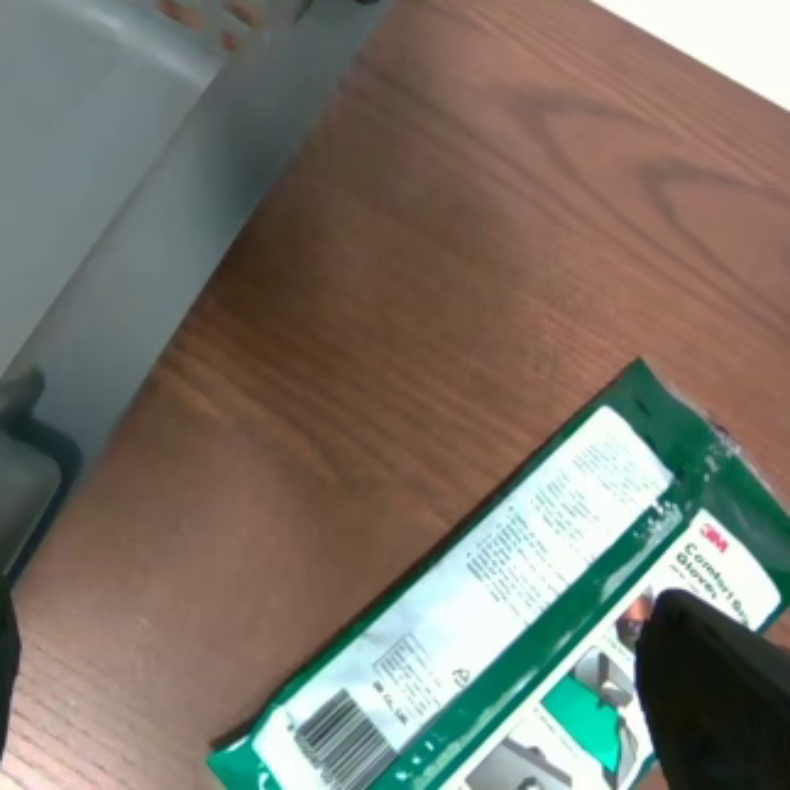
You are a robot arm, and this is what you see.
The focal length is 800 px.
Before approaching the green packet, how far must I move horizontally and vertically to be lined up?
a. left: 7.2 cm / down: 21.9 cm
b. right: 7.2 cm / down: 21.9 cm
c. left: 7.2 cm / up: 21.9 cm
d. right: 7.2 cm / up: 21.9 cm
b.

What distance is the green packet from the camera at?
a. 18.2 cm
b. 35.9 cm
b.

